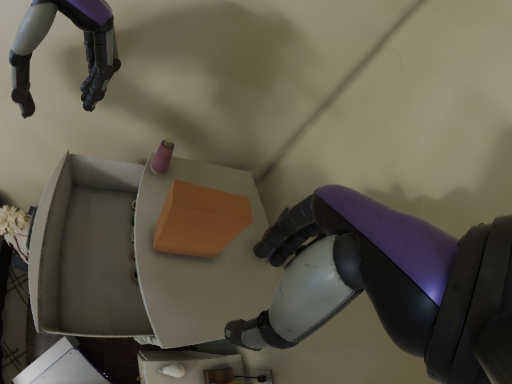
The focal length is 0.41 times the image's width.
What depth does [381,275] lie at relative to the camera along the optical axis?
83 mm

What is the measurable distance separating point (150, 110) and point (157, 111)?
0.084 ft

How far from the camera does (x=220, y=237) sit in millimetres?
435

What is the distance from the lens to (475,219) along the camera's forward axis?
0.26m

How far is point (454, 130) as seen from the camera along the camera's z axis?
32.2 centimetres

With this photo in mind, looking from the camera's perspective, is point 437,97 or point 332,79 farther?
point 332,79

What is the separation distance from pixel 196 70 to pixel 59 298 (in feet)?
2.56

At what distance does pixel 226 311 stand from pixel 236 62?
2.258 ft

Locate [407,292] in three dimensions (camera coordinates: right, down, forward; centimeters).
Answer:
(6.4, 4.2, 6.5)

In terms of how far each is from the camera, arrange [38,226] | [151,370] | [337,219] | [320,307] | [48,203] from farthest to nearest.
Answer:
[151,370], [48,203], [38,226], [337,219], [320,307]

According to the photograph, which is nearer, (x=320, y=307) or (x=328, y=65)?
(x=320, y=307)

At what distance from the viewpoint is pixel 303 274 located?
0.401 ft

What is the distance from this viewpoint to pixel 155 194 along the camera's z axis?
0.54 m

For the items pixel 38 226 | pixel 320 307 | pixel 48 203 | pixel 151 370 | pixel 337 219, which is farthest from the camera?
pixel 151 370

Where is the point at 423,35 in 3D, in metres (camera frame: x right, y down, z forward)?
(0.523, -0.489, 0.375)

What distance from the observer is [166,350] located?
1126 mm

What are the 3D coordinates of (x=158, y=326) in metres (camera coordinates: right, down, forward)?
(-0.203, 0.280, 0.344)

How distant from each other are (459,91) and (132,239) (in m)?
1.02

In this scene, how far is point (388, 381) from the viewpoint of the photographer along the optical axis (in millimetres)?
289

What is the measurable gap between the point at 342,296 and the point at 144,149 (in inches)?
32.81

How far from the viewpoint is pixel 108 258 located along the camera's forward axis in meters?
0.51

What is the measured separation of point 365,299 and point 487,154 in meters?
0.46

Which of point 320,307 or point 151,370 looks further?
point 151,370
